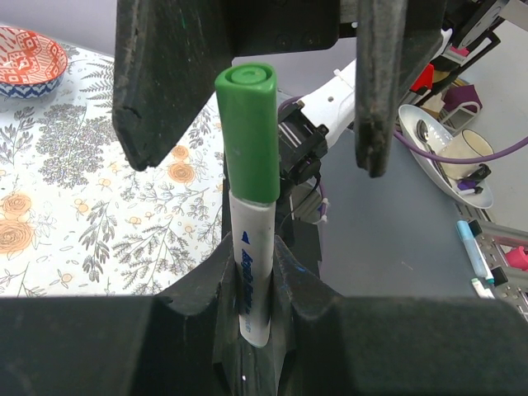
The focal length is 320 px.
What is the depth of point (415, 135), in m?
0.785
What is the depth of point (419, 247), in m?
0.583
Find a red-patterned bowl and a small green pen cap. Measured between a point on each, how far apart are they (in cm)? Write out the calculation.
Red-patterned bowl: at (34, 62), depth ≈ 46.1 cm
Small green pen cap: at (246, 87), depth ≈ 5.8 cm
Difference in the image plane ≈ 36.7 cm
Depth difference = 46.1 - 5.8 = 40.3 cm
Straight-line distance = √(difference in the image plane² + depth difference²) = √(36.7² + 40.3²) = 54.5 cm
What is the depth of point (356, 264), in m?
0.503
